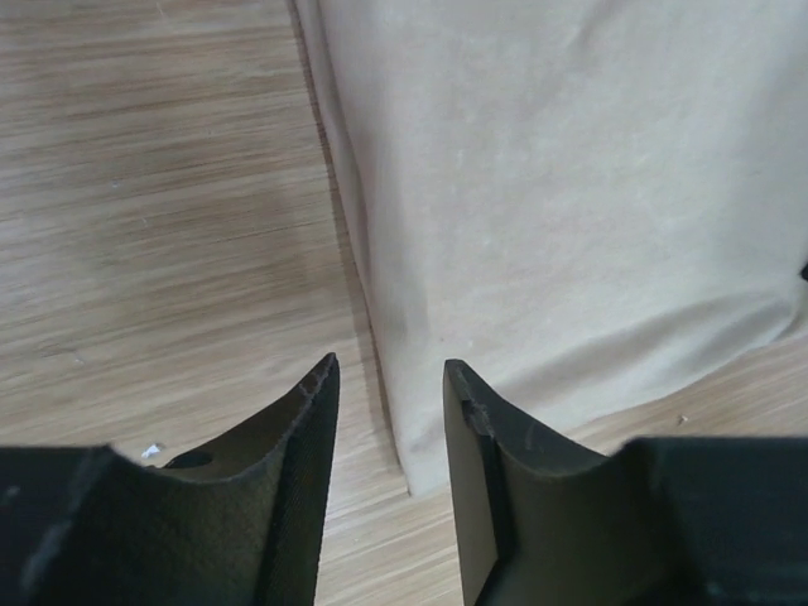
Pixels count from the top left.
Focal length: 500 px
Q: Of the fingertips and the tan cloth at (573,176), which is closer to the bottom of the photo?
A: the fingertips
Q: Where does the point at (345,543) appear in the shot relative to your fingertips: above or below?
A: below
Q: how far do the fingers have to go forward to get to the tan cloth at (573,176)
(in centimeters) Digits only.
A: 6.9
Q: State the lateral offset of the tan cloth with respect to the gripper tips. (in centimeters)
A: right 6.5
